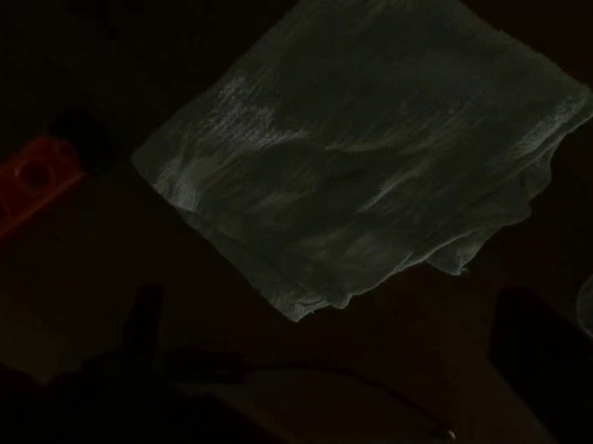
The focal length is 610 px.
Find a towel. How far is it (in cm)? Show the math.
Pixel: (352, 160)
Edge pixels: (267, 31), (479, 247)
Apparent span = √((479 − 267)² + (247 − 31)²) = 303 px
Physical span ≈ 19.6 cm
Distance from the camera = focal length × physical span / apparent span = 610 × 19.6 / 303 = 39.5 cm
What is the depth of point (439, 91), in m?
0.367
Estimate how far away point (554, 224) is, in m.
0.414
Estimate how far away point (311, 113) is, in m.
0.390
